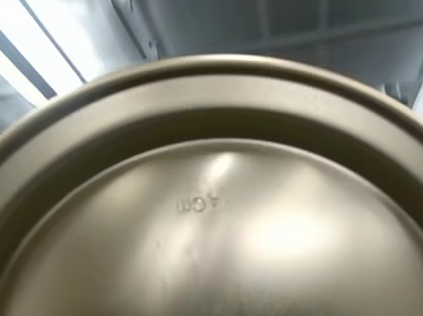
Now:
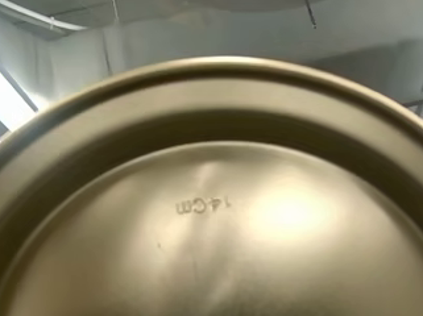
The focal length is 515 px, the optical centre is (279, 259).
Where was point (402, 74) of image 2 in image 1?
out of view
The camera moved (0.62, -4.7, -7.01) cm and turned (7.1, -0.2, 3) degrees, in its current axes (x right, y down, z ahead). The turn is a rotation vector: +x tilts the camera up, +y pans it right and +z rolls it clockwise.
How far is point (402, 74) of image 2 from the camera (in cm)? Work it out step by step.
Match in image 1: out of view, so can't triangulate
Depth ≈ 197.8 cm
